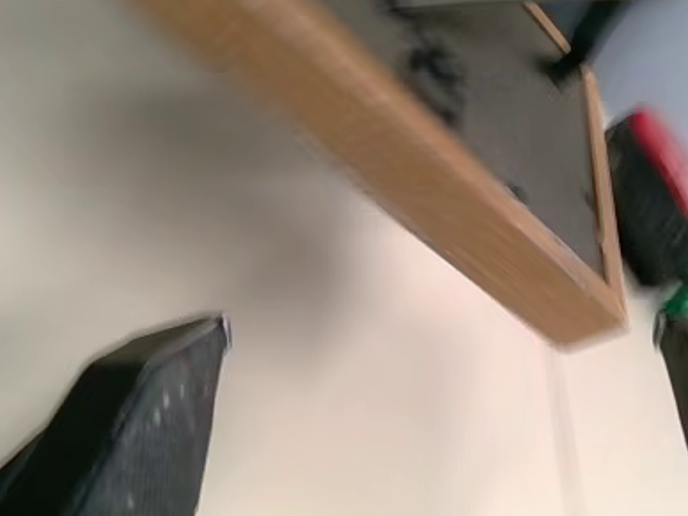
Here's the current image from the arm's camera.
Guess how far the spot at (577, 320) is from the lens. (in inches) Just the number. 6.4
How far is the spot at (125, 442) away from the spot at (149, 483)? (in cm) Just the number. 0.8
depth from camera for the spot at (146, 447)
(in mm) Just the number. 71
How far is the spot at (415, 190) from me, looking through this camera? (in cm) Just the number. 13.9
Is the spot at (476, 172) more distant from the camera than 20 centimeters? No.
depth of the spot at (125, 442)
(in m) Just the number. 0.066
